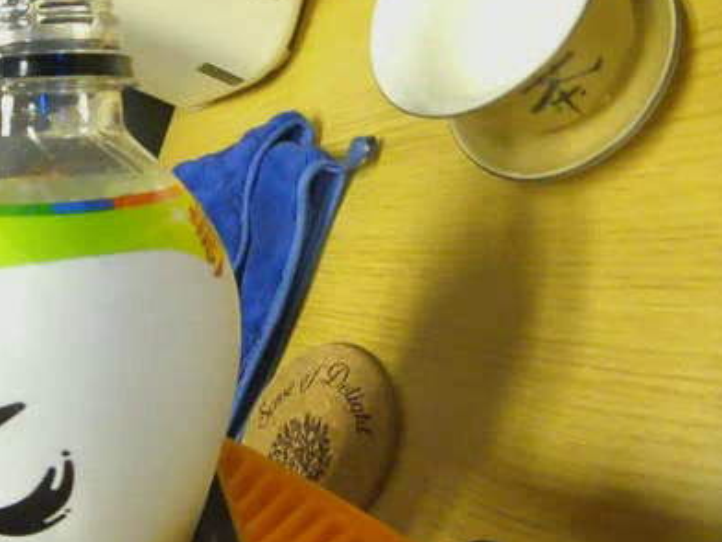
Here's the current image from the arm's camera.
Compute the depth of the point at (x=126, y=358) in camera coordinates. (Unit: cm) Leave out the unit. 8.3
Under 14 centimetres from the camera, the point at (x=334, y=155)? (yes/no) No.
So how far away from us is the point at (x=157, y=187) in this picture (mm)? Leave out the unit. 94
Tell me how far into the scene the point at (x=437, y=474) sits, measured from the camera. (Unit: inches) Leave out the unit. 7.5
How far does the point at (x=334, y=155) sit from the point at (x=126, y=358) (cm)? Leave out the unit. 24.5
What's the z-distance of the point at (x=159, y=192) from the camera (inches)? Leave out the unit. 3.7
